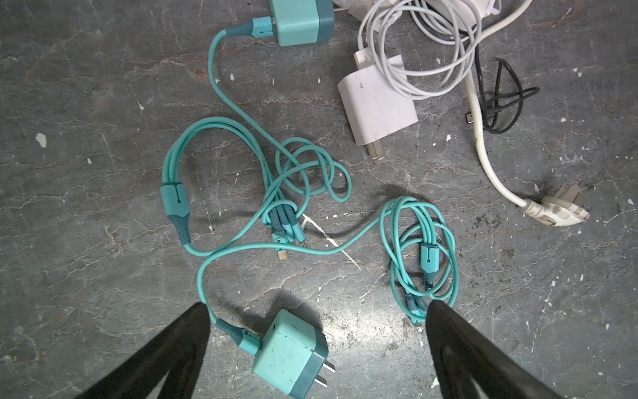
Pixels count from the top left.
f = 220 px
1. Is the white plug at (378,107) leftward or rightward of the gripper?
right
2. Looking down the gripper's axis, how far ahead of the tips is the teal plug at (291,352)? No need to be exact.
3 centimetres
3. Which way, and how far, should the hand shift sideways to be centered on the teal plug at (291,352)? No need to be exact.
2 centimetres left
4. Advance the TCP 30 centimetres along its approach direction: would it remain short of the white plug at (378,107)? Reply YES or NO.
NO
